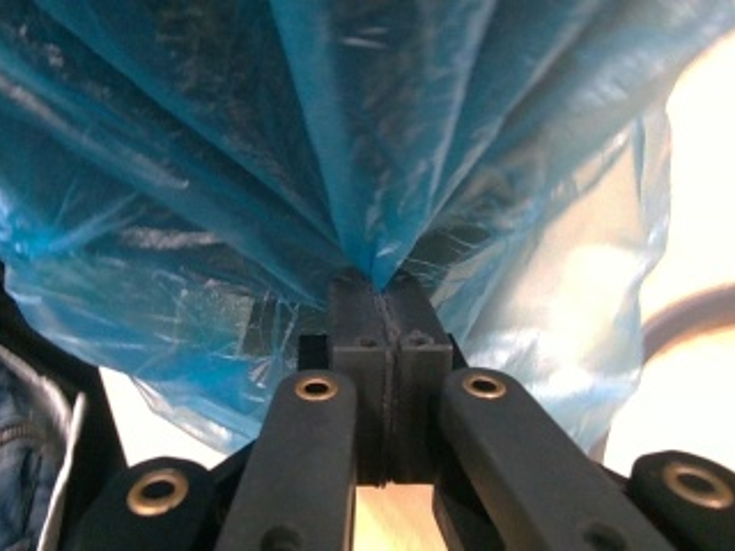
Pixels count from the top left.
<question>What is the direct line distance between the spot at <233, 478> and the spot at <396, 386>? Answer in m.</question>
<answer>About 0.030 metres.</answer>
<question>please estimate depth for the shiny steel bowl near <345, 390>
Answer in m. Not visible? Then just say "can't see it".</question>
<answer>can't see it</answer>
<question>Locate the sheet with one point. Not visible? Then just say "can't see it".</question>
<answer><347, 127></answer>
